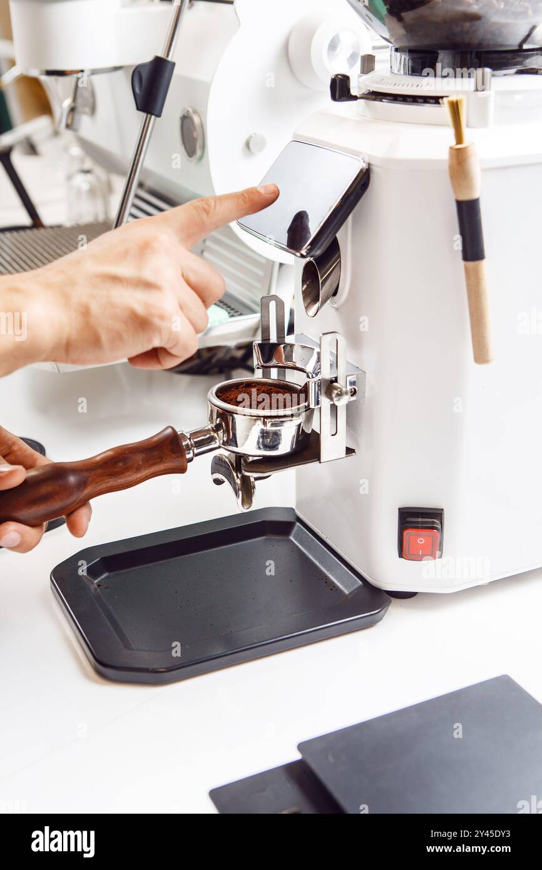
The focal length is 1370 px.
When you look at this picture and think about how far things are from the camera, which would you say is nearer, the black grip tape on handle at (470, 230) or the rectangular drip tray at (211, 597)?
The black grip tape on handle
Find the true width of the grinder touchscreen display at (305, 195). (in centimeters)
7.1 centimeters
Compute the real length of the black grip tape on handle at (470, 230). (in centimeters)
3.6 centimeters
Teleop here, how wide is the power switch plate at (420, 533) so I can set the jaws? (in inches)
1.1 inches
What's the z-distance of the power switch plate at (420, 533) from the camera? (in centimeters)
88.8 centimeters
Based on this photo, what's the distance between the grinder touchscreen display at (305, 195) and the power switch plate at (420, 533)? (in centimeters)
22.8 centimeters
